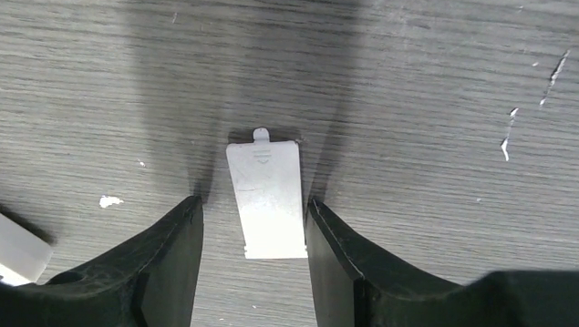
Along the viewing direction, how far away is the spot at pixel (x=438, y=178), in centimeters? Number only.

14.0

Going by depth from the camera, is the spot at pixel (x=353, y=45) the nearer one relative to the spot at pixel (x=53, y=192)?

Yes.

Give me the direct distance from the spot at pixel (x=314, y=51) to the spot at pixel (x=570, y=5). Give it in centimeters. Number only.

6.4

Which is at a greater distance from the camera, the spot at pixel (x=211, y=219) or the spot at pixel (x=314, y=51)?

spot at pixel (x=211, y=219)

At what distance from the camera does the spot at pixel (x=570, y=5) appear, in centimeters? Number only.

10.2

